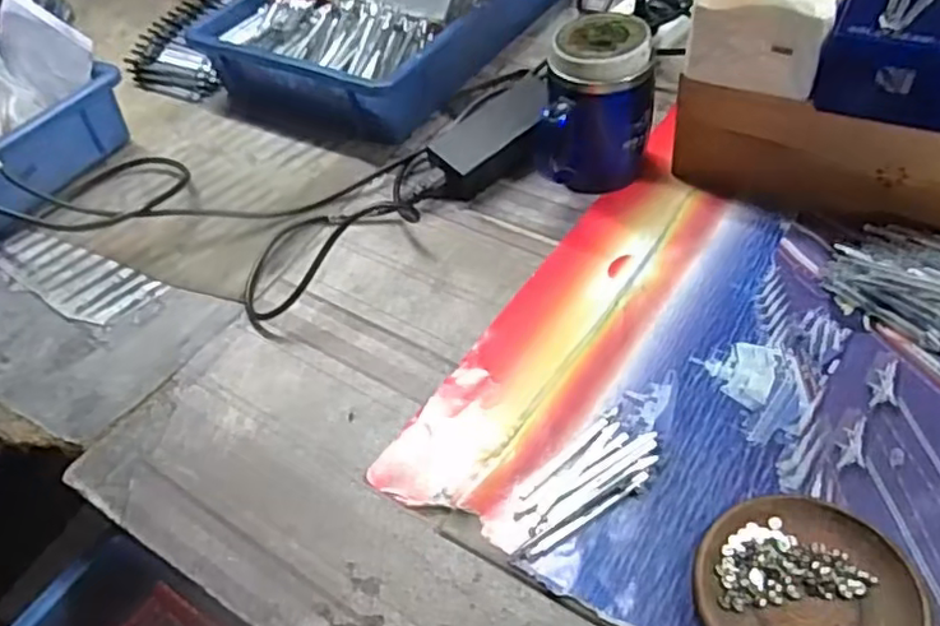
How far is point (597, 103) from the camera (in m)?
0.578
